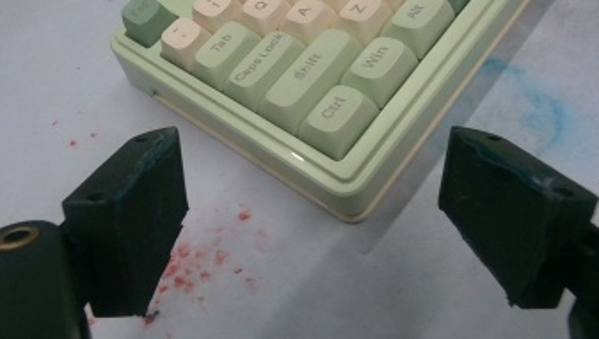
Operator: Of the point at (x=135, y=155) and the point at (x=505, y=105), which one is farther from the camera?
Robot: The point at (x=505, y=105).
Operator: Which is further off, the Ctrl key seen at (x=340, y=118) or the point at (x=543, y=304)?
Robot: The Ctrl key seen at (x=340, y=118).
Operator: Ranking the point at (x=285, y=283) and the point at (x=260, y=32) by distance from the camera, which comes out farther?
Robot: The point at (x=260, y=32).
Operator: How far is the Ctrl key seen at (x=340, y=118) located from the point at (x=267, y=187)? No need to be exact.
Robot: Around 5 centimetres.
